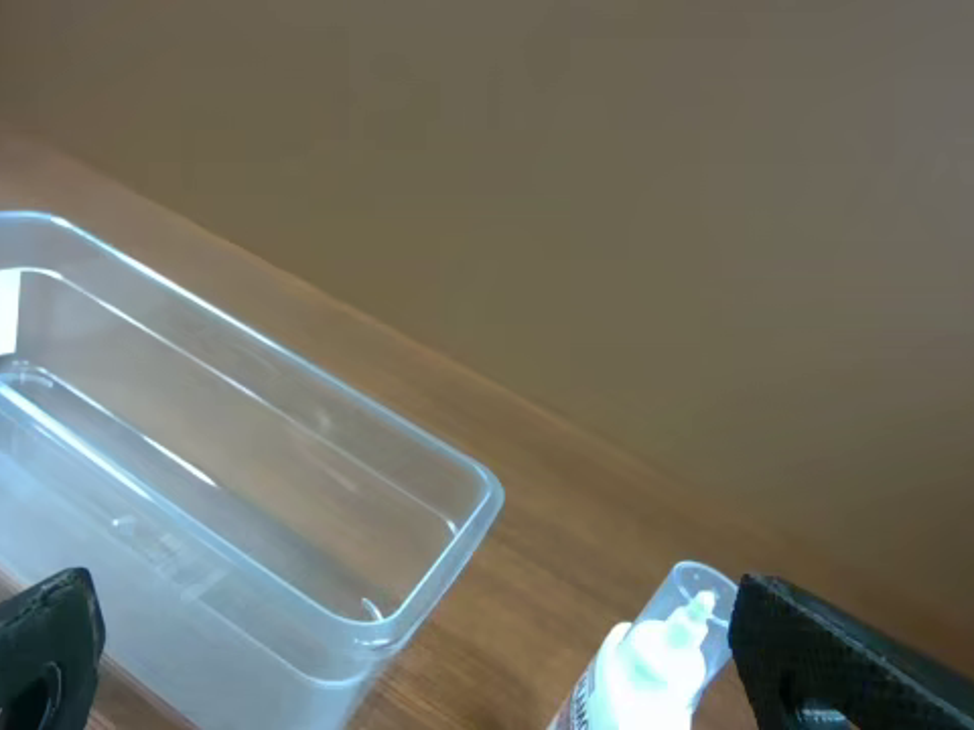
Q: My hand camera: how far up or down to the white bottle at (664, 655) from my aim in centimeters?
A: down 11.0
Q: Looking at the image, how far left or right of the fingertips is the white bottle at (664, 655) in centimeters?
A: right 7.7
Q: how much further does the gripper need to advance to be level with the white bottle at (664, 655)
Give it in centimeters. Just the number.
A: 8.8
